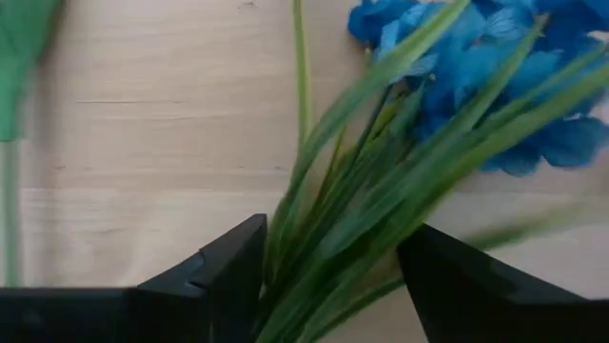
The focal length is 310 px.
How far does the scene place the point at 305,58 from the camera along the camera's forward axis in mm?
126

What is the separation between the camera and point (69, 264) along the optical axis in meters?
0.116

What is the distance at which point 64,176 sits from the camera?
0.123 m

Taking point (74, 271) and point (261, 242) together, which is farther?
point (74, 271)

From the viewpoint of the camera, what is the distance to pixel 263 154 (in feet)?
0.392

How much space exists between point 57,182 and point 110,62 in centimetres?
5.5

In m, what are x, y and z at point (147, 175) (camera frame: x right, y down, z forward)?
(-0.063, 0.001, 0.121)

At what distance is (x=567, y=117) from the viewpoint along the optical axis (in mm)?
78

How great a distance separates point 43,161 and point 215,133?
0.072 meters

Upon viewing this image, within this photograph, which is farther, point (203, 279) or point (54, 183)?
point (54, 183)

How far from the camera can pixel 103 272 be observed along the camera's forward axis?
0.375 ft

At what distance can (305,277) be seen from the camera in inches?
3.82

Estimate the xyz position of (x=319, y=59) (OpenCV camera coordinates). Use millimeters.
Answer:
(5, -46, 126)

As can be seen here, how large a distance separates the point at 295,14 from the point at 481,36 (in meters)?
0.076

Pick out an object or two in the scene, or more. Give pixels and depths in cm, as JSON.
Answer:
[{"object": "leafy green stems", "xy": [362, 191], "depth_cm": 10.1}]

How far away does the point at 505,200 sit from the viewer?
4.36 inches

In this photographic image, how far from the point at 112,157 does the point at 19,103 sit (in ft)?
0.150

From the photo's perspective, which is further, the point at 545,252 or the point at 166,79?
the point at 166,79
